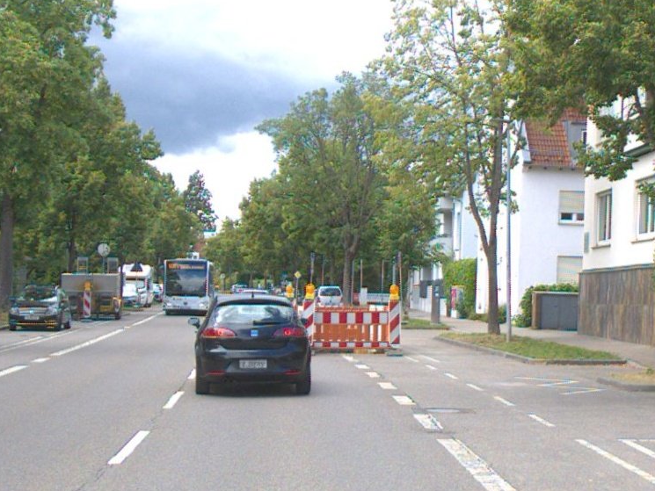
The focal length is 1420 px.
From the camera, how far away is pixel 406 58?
1717 inches

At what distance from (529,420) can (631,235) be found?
23.5 metres

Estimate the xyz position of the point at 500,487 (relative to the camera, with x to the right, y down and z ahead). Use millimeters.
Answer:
(1390, 1852, 11308)

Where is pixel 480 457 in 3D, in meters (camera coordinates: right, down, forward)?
(1.46, 1.93, 13.44)

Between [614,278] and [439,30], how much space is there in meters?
8.70

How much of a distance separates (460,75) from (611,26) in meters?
19.2

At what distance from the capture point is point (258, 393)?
2149 centimetres

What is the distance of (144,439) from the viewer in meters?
14.8

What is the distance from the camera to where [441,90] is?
134ft

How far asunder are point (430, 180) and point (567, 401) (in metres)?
22.3

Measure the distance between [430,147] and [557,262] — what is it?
21451 mm

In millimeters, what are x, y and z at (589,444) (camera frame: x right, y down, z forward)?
(2716, 1970, 14591)

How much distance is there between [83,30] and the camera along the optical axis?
60.3 meters

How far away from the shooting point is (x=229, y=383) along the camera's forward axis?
66.5 feet

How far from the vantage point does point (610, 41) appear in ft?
71.5

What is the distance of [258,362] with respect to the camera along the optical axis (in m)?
20.1

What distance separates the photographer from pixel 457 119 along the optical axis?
4093 centimetres

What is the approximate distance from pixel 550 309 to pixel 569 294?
880 millimetres
